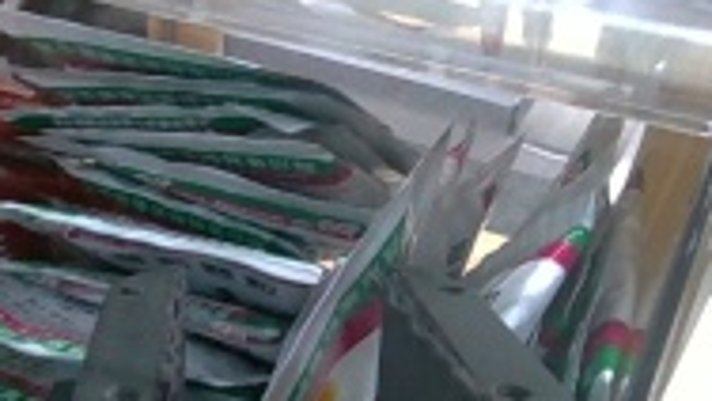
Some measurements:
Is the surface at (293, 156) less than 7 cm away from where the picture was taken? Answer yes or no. No.
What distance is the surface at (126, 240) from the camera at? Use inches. 5.8 in.
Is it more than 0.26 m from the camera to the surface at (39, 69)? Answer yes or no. No.
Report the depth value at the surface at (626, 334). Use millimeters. 113 mm.
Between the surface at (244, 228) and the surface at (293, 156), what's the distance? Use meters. 0.019 m.
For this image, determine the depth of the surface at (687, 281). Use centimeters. 11.9 cm.
